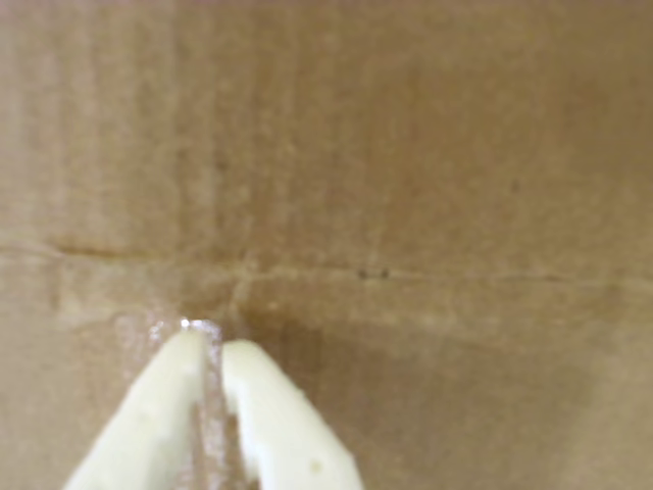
Input: Compute the depth of the spot at (602, 27) in camera coordinates.
A: 10.0 cm
B: 15.1 cm
Output: A: 10.0 cm
Input: Report the point-to-point distance between the spot at (257, 38) and the spot at (597, 88).
A: 6.4 cm
B: 4.0 cm
Output: B: 4.0 cm
Input: Is the spot at (9, 124) nearer than 23 cm to the camera or not?
A: No
B: Yes
Output: B: Yes
Input: What depth would a depth sensor at the camera report for the spot at (60, 120)?
A: 10.2 cm
B: 6.9 cm
C: 15.1 cm
D: 4.7 cm
Output: A: 10.2 cm
